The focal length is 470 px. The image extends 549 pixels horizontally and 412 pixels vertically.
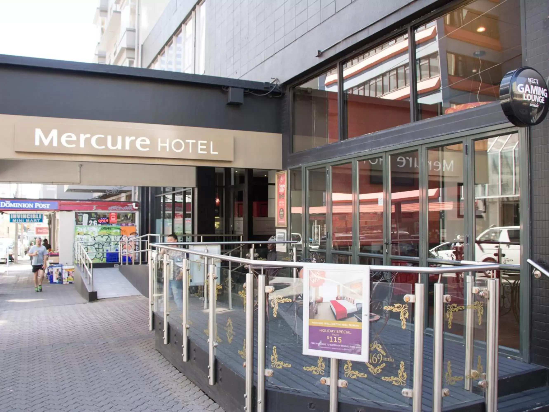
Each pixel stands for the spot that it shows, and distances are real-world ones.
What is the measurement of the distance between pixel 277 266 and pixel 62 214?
60.6ft

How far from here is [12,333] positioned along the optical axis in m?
8.79

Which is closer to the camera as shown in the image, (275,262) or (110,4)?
(275,262)

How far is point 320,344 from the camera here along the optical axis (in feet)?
12.7

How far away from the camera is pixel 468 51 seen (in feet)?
20.7

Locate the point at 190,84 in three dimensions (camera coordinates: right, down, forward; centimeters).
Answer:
(-169, -245, 940)

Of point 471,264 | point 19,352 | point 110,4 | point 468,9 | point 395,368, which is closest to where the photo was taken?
point 395,368

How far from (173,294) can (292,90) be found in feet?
18.2

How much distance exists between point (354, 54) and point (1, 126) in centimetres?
625

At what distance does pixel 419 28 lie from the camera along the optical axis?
7.02 metres

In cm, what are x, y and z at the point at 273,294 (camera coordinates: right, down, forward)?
(-1, 80, 424)

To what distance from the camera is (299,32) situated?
9.55m

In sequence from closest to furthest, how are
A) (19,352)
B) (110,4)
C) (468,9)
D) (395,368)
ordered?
(395,368)
(468,9)
(19,352)
(110,4)

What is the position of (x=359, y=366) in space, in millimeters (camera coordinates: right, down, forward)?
(682, 1290, 3797)

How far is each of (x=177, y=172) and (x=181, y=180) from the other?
27 cm

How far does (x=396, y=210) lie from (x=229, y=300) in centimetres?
347

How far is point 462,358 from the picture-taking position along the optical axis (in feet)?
12.9

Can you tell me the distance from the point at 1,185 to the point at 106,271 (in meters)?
61.6

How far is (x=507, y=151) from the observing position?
5652 mm

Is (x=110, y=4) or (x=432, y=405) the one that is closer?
(x=432, y=405)

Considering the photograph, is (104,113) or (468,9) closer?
(468,9)

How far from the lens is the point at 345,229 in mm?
8354

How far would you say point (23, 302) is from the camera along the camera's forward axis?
42.7ft
